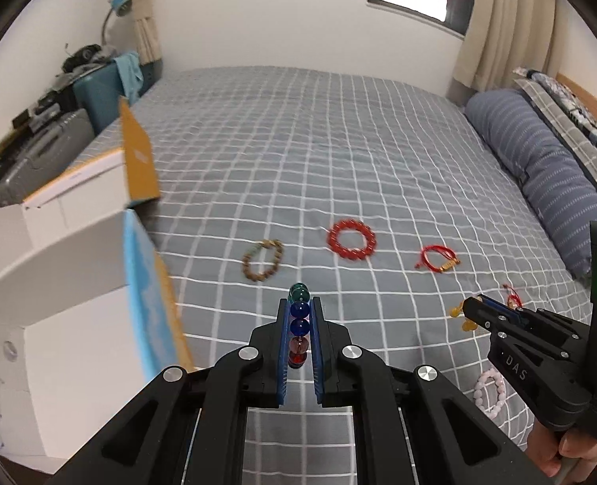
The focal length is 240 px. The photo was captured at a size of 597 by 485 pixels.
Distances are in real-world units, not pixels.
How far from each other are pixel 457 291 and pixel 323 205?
0.255 meters

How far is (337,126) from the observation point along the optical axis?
2.068ft

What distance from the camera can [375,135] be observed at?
618 millimetres

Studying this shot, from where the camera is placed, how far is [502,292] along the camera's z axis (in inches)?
11.88

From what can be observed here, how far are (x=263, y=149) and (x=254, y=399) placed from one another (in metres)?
0.529

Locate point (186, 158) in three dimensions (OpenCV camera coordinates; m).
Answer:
(-0.251, -0.190, 0.485)

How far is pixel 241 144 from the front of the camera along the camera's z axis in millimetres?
531

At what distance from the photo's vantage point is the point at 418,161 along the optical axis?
557mm

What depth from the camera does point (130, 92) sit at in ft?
2.284

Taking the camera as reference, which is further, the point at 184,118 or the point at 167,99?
the point at 167,99

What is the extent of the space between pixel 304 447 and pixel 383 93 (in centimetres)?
107.7

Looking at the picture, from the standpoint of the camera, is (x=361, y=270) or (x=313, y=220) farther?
(x=313, y=220)

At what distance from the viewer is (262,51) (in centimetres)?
84.1

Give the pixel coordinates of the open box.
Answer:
(63, 267)

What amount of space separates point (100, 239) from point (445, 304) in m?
0.435

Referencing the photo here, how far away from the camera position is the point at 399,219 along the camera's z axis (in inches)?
15.44

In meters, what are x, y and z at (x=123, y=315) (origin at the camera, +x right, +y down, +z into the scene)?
(-0.223, 0.091, 0.240)

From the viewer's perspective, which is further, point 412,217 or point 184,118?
point 184,118
